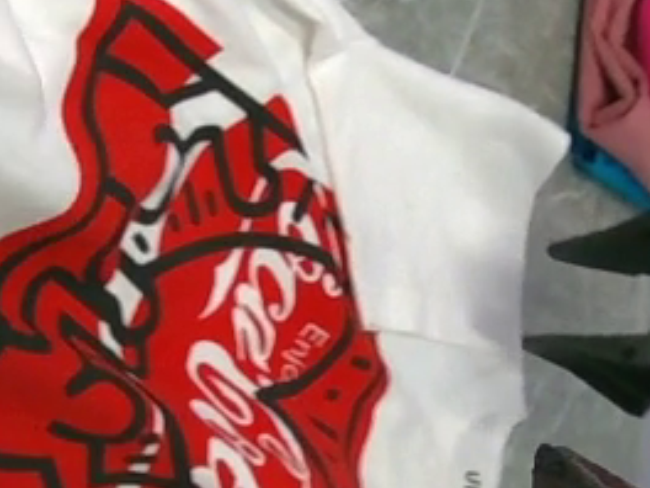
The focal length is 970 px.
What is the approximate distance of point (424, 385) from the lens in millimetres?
579

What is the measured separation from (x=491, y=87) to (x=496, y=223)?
88mm

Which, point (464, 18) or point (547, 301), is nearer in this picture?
point (464, 18)

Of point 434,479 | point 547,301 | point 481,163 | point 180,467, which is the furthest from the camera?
point 547,301

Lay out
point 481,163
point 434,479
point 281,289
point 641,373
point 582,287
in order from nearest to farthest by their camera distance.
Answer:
1. point 281,289
2. point 641,373
3. point 434,479
4. point 481,163
5. point 582,287

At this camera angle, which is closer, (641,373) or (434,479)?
(641,373)

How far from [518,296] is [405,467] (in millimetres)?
176

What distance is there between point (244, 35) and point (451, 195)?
0.656ft

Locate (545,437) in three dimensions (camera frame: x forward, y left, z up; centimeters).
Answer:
(71.8, -16.5, -14.5)

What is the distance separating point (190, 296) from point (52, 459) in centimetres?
9.8

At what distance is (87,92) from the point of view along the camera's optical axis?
365 millimetres

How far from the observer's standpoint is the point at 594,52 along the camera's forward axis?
734 millimetres

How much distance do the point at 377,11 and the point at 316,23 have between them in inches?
2.88

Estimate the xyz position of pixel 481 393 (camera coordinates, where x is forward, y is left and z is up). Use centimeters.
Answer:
(63.2, -10.2, -9.8)

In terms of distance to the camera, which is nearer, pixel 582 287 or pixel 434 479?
pixel 434 479

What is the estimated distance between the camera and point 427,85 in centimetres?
56.4

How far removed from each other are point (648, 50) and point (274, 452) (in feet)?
1.458

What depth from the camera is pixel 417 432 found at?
22.34 inches

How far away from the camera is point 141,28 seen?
392mm

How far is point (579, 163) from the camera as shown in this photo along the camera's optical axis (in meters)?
0.745

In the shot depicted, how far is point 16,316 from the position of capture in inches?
13.23

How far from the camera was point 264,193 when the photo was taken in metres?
0.454

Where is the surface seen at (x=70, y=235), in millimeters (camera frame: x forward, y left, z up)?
(355, 94, 3)
